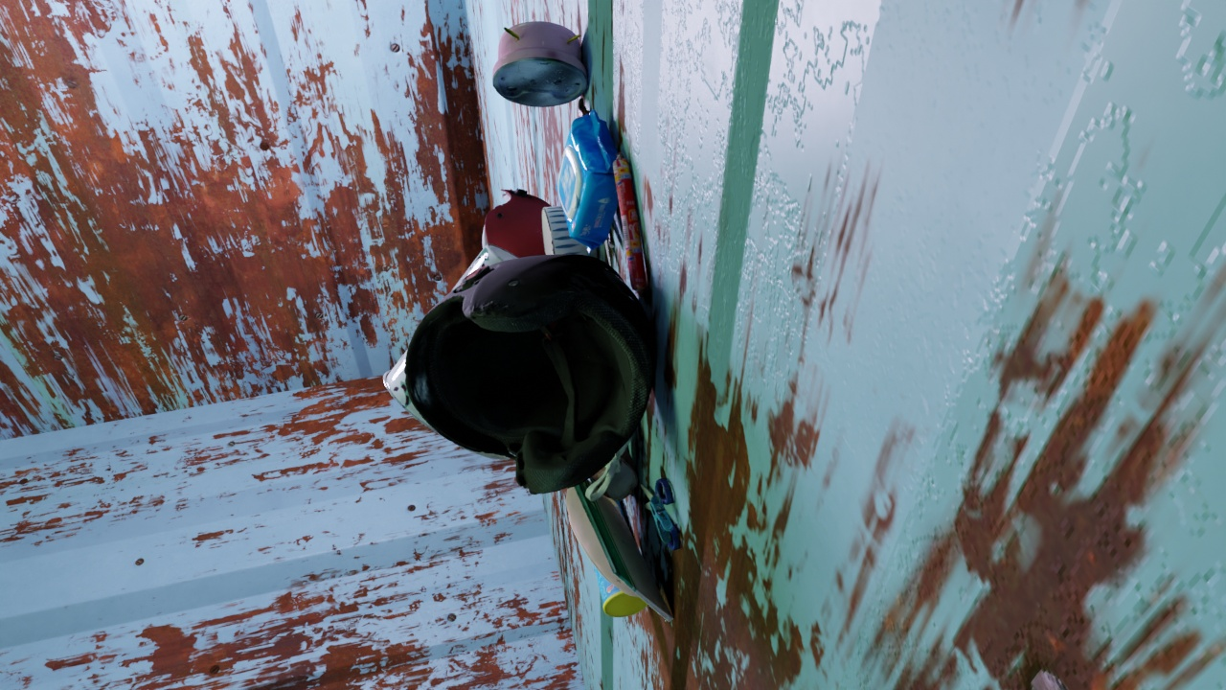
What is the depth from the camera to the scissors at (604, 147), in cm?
113.2
